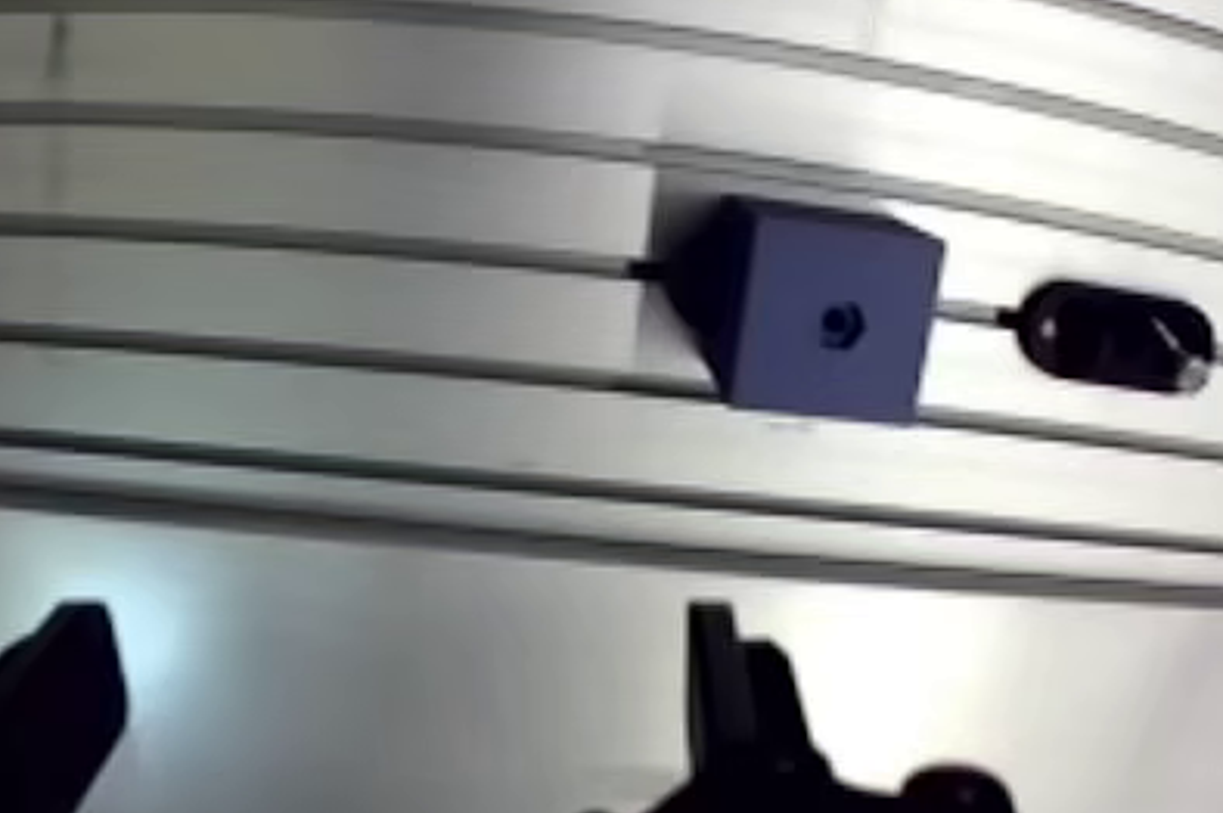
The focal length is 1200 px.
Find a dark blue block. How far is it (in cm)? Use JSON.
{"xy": [799, 280], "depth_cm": 43.2}
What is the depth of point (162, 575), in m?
0.515
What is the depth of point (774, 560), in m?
0.545
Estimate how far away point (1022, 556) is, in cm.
55.8
